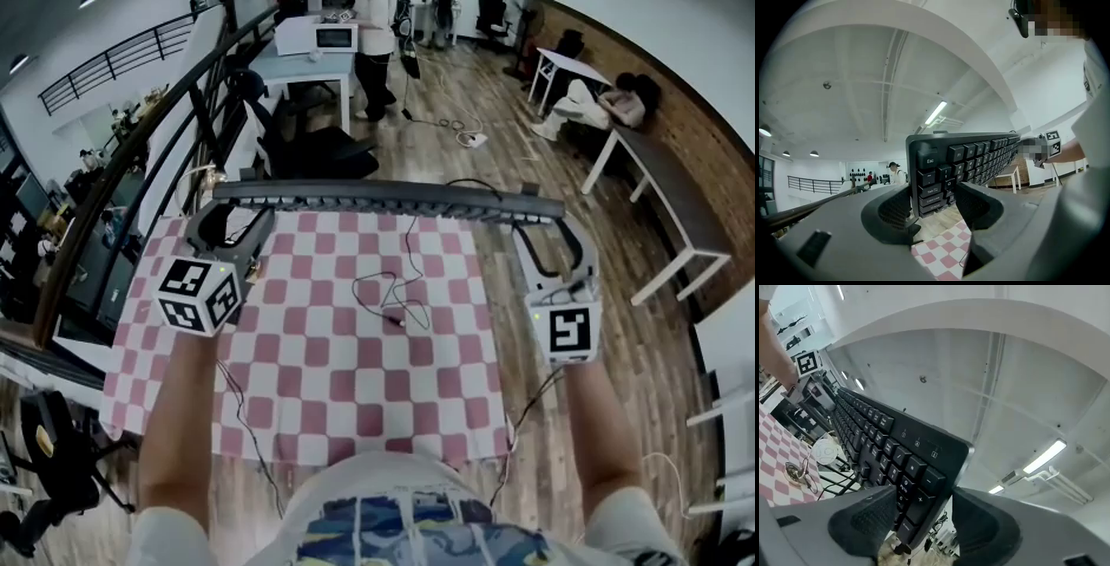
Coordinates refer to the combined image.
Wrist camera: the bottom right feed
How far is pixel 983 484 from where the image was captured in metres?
5.53

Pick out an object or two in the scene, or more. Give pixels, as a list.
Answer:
- keyboard [881,444]

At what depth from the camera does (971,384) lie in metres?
2.67

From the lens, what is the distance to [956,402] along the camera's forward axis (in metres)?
3.40

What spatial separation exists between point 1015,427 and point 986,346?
6.137ft

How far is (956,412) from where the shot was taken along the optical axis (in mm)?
3714

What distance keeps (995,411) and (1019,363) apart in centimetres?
124.3

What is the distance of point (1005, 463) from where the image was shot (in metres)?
3.51

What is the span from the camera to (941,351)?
2540mm

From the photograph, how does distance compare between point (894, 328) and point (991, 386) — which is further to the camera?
point (991, 386)

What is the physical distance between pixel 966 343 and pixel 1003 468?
12.951 feet

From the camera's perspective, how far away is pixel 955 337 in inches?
81.86

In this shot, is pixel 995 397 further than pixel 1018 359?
Yes

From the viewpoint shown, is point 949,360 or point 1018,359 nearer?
point 1018,359

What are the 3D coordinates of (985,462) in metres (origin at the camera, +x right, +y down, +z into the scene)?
(2.021, 1.437, 4.360)

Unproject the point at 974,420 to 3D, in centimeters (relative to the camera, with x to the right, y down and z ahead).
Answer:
(117.0, -15.1, 337.2)

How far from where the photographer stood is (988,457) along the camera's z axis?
158.80 inches

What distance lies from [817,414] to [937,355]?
107.95 inches
